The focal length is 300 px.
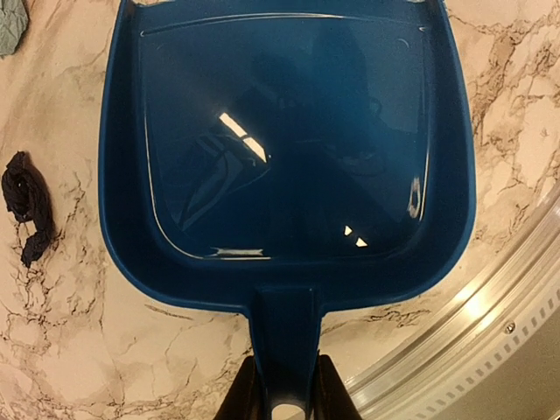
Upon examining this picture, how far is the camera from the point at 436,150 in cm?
10.4

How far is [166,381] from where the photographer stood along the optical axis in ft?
0.555

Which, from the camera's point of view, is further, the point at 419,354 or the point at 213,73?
the point at 419,354

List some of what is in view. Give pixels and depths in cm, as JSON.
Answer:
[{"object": "blue dustpan", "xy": [289, 131], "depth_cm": 10.4}]

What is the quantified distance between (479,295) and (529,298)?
62mm

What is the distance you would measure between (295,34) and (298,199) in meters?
0.063

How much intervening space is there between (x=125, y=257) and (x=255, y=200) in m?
0.050

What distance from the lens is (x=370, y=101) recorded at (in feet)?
0.338

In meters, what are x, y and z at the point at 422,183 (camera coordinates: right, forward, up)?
(0.054, 0.109, 0.013)

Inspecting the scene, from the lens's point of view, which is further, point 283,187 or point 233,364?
point 233,364

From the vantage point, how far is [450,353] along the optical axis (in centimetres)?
17.6

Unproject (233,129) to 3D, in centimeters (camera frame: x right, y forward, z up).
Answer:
(-1.9, 10.4, 3.2)

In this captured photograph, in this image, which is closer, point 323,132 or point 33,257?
point 323,132

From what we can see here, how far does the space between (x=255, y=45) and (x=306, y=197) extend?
0.201ft

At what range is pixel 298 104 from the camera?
10.2 cm

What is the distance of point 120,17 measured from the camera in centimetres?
9.1

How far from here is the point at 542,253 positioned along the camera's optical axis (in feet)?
0.502

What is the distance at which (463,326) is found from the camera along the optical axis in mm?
168
